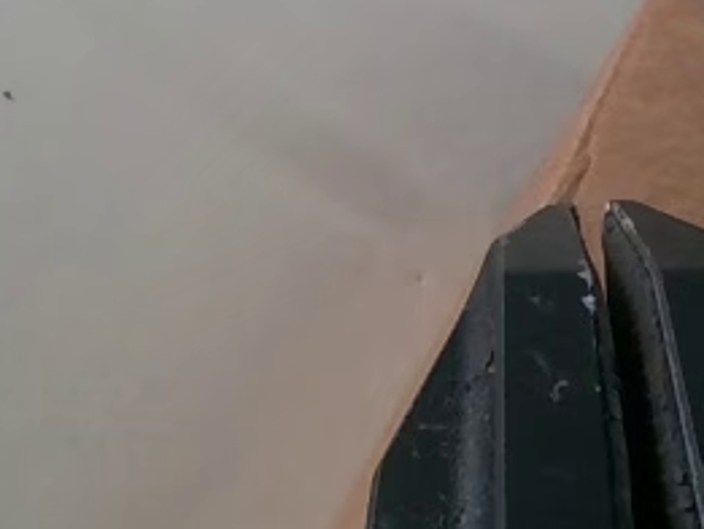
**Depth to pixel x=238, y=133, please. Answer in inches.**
7.6 inches from the camera.

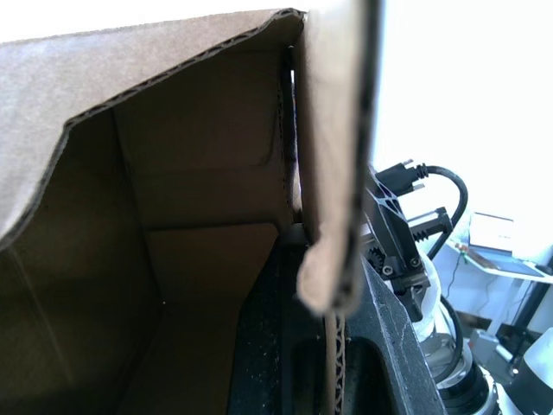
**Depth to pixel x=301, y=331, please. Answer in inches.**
2.5 inches from the camera.

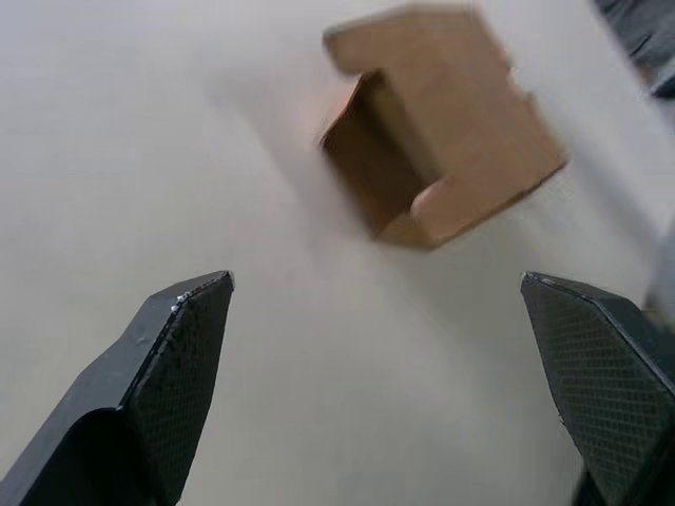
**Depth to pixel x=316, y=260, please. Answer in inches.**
7.3 inches from the camera.

